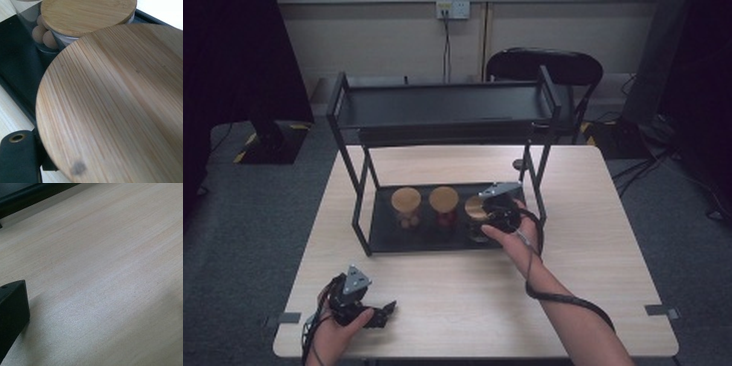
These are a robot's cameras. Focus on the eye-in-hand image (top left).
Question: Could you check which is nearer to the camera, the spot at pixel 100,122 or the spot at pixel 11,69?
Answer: the spot at pixel 100,122

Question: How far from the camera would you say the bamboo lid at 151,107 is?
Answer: approx. 5.8 cm

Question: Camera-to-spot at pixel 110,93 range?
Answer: approx. 6.5 cm

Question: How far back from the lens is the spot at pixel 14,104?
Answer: approx. 20.2 cm

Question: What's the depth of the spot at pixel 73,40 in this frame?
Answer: approx. 10.9 cm

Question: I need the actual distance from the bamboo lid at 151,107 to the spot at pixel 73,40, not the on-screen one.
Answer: approx. 7.2 cm

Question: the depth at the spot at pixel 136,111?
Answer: approx. 5.9 cm

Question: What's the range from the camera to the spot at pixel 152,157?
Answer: approx. 5.0 cm

